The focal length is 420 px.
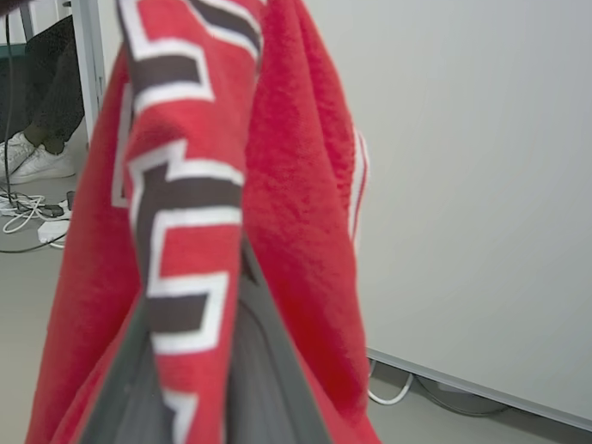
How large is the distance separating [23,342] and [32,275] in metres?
0.263

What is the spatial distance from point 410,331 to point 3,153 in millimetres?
1563

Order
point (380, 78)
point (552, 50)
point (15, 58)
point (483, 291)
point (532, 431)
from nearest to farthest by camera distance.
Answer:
point (552, 50), point (380, 78), point (483, 291), point (532, 431), point (15, 58)

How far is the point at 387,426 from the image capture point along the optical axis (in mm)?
750

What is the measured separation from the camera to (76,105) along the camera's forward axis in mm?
1587

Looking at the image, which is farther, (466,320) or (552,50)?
(466,320)

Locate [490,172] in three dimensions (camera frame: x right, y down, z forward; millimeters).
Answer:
(249, -67, 609)

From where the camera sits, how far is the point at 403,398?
80.6cm

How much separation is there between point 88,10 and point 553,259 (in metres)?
0.836

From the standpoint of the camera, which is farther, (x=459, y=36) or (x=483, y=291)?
(x=483, y=291)

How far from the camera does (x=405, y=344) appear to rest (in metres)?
0.762

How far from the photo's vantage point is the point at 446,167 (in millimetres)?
625

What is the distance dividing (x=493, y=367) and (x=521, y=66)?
17.52 inches

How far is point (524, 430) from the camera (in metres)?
0.778

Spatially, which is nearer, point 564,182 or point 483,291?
point 564,182

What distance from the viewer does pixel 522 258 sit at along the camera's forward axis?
639 mm

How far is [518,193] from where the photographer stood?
1.995 feet

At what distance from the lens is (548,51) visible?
0.532 meters

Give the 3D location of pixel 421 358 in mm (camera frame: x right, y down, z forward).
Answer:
(200, 225, 762)

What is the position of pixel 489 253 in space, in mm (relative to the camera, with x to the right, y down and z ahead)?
(263, 43, 653)

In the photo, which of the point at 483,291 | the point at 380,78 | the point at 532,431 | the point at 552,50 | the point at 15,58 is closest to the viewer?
the point at 552,50

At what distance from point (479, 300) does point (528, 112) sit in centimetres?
27.6

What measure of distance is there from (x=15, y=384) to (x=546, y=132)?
924 mm
